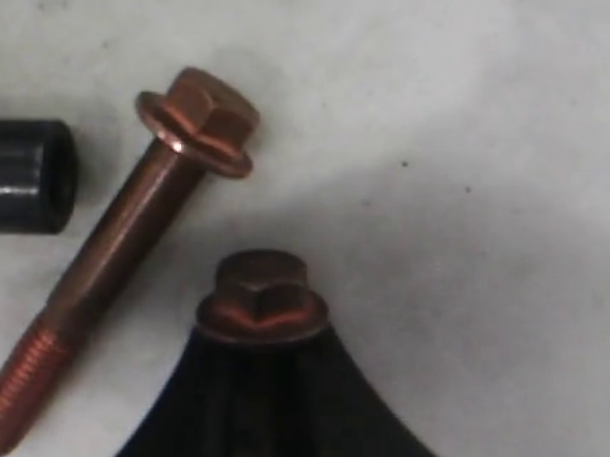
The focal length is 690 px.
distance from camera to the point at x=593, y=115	10.9 centimetres
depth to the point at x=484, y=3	10.3 centimetres
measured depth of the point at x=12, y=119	10.1 centimetres
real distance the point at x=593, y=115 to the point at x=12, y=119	8.8 centimetres
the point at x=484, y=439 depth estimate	12.6 centimetres
